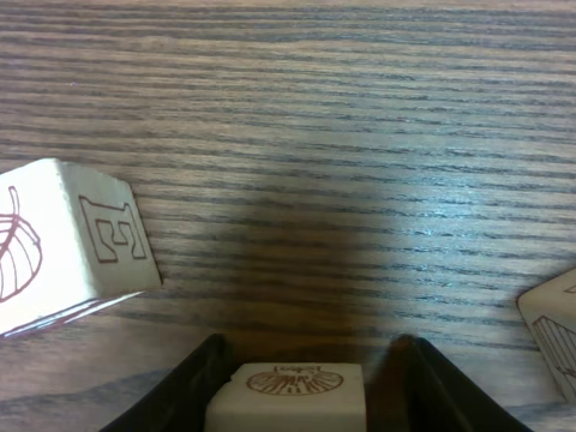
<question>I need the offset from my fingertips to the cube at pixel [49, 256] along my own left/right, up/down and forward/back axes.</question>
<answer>Left 5.3 centimetres / up 3.3 centimetres / back 0.8 centimetres.</answer>
